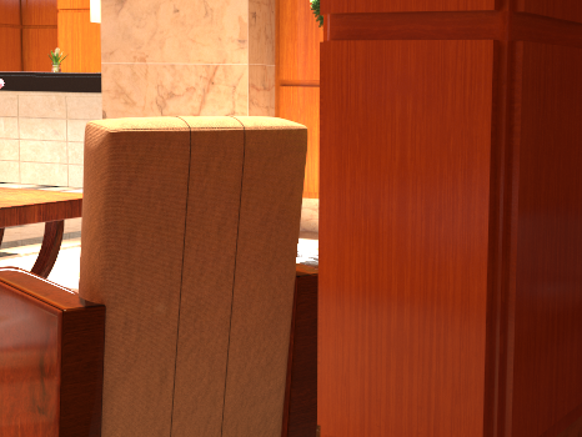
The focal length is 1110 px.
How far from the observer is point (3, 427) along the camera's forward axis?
8.63 ft

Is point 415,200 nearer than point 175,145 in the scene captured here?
Yes

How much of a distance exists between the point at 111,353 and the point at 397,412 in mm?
727

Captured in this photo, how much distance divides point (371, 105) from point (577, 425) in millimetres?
937

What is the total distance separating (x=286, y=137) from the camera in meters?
2.63

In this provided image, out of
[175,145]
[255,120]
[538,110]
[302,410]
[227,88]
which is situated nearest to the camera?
[538,110]

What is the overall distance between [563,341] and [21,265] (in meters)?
4.81

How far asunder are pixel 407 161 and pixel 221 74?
6.05m

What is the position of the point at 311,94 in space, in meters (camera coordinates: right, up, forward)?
(0.15, 0.88, 7.91)

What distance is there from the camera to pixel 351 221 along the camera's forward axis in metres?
2.06

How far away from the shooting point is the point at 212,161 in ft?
8.25

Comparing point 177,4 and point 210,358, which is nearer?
point 210,358

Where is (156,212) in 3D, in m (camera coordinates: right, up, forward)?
(-0.29, 0.01, 2.45)

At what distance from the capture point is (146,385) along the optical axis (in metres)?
2.54

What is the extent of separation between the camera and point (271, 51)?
8035mm

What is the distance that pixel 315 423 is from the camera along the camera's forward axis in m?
2.89

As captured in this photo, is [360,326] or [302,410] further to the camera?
[302,410]

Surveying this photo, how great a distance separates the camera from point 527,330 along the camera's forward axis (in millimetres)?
2009

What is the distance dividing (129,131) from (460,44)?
792mm

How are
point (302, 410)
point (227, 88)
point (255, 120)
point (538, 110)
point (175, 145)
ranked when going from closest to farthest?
point (538, 110) → point (175, 145) → point (255, 120) → point (302, 410) → point (227, 88)

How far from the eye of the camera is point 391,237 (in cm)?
201

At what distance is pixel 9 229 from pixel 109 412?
5.89 m

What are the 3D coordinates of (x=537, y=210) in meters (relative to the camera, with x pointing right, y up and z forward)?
(0.45, 0.02, 2.01)
